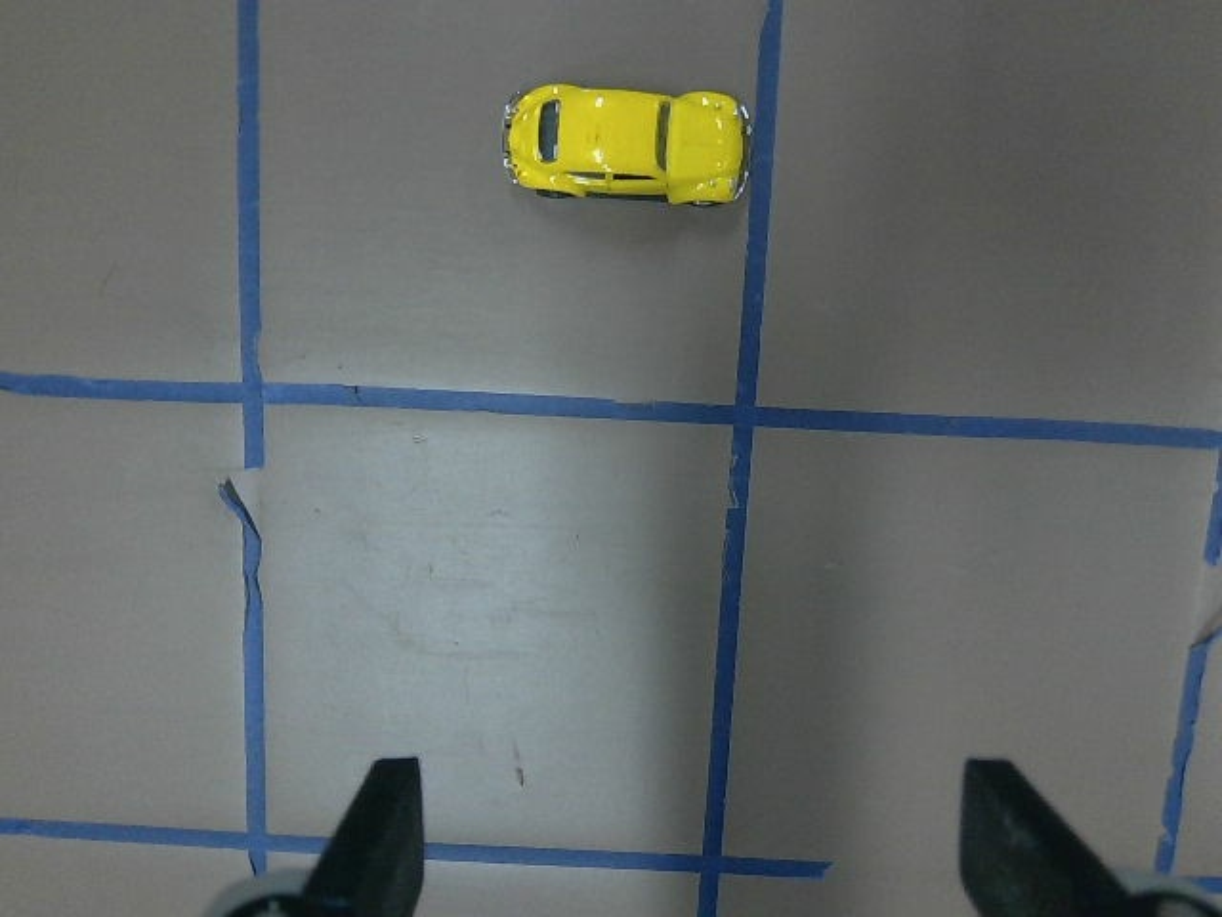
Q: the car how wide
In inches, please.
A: 1.8 inches
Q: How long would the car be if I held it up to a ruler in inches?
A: 4.5 inches
